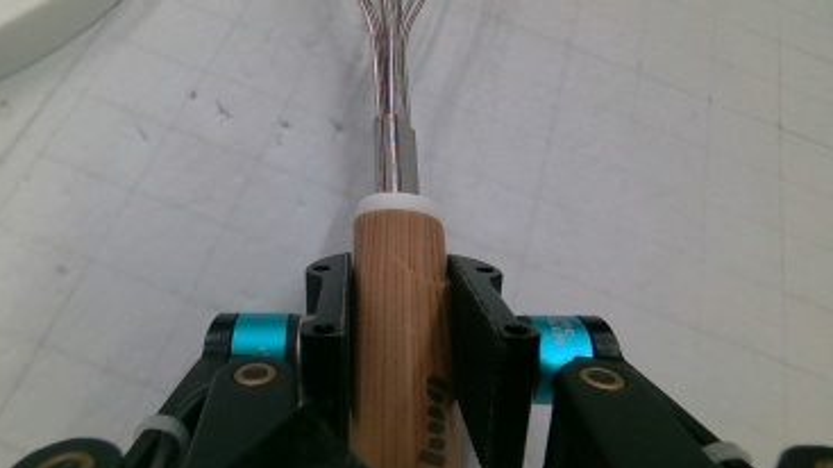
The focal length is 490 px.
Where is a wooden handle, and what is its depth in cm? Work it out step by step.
Location: (402, 425)
Opposite edges: (357, 379), (450, 374)
Size in the image = sqrt((450 - 357)^2 + (379 - 374)^2) = 93 px
Actual size ≈ 1.6 cm
Distance from the camera = focal length * actual size / size in the image = 490 * 1.6 / 93 = 8.4 cm
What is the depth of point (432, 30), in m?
0.149
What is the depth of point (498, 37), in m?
0.153
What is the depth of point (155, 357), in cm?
10.5
